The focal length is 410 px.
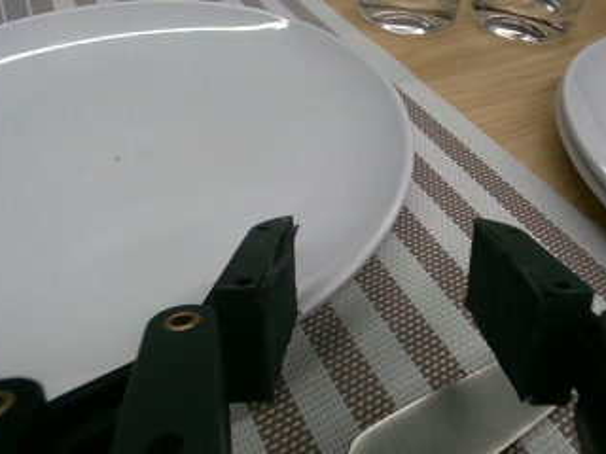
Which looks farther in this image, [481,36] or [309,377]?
[481,36]

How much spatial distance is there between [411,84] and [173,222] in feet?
0.451

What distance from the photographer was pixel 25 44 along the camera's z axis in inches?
7.73

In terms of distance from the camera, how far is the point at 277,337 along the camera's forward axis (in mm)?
77

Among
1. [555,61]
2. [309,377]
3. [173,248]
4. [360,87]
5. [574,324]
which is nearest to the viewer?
[574,324]

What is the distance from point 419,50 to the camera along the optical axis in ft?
0.751

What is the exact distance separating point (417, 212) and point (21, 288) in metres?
0.128

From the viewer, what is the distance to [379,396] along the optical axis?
0.359ft

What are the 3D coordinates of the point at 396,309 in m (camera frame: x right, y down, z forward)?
(0.029, 0.026, 0.126)

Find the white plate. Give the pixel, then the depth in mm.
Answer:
[133,171], 159 mm

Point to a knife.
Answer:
(453, 426)

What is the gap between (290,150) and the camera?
166mm

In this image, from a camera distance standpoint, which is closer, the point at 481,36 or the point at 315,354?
the point at 315,354

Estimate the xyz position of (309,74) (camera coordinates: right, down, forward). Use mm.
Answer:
(3, -71, 192)

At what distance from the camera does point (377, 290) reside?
5.13 inches

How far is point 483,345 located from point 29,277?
136 mm

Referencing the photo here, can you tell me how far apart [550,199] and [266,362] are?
13.8 centimetres

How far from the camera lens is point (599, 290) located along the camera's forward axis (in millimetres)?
128

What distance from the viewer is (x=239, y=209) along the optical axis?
0.480 ft
